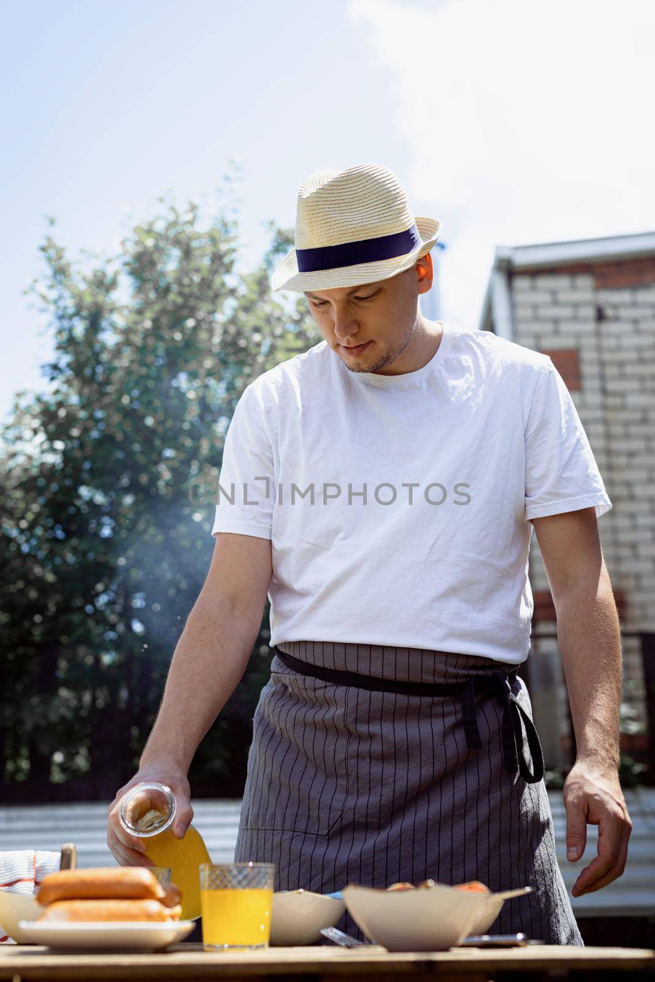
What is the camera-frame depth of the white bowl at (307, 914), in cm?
118.8
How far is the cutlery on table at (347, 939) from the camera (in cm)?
117.3
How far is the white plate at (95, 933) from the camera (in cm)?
102.1
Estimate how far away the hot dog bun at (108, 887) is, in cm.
109.5
